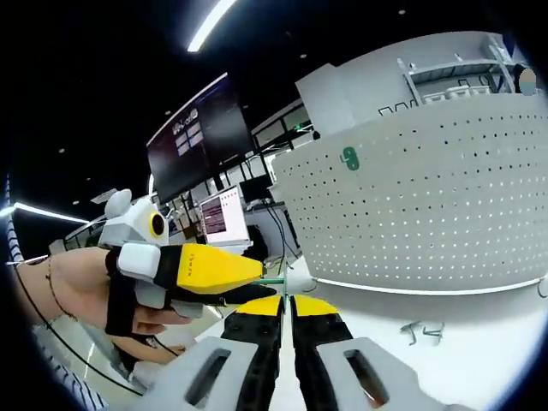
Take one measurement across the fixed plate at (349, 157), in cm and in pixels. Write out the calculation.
Physical span: about 4.4 cm
Edges: (346, 147), (352, 170)
Span in pixels = sqrt((352 - 346)^2 + (170 - 147)^2) = 24 px
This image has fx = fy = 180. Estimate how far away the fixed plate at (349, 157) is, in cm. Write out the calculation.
Depth = focal length * physical span / span in pixels = 180 * 4.4 / 24 = 33.0 cm
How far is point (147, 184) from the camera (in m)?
4.328
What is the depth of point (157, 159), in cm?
71.7
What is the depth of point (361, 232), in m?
0.357
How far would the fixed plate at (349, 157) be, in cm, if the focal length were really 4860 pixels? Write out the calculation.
Depth = focal length * physical span / span in pixels = 4860 * 4.4 / 24 = 891.0 cm
